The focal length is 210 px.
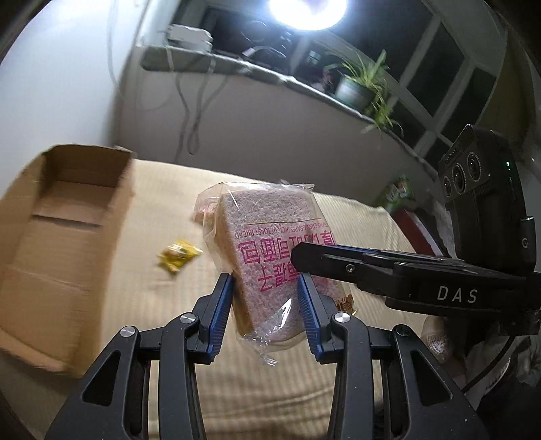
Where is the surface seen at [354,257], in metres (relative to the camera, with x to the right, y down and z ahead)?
(0.046, 0.017, 0.101)

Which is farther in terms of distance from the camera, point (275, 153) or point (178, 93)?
point (275, 153)

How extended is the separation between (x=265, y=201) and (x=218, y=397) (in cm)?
17.2

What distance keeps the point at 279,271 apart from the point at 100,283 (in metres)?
0.16

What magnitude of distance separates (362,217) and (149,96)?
26.66 inches

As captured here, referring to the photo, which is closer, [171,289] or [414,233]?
[171,289]

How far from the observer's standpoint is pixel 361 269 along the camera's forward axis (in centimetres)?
8.7

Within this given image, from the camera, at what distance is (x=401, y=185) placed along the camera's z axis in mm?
851

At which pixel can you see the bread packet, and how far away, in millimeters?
(270, 257), 124 millimeters

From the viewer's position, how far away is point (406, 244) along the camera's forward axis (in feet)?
1.47

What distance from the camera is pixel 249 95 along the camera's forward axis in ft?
1.73

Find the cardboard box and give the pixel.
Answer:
(50,237)

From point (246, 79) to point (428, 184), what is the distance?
113.0cm

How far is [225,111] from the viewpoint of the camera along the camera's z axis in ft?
1.81

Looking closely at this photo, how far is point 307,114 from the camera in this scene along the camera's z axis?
603mm

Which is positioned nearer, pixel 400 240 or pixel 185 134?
pixel 400 240

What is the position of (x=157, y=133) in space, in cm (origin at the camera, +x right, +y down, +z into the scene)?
(-34.5, -29.0, 54.8)

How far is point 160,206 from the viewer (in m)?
0.26

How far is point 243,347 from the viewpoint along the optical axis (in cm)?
17.8
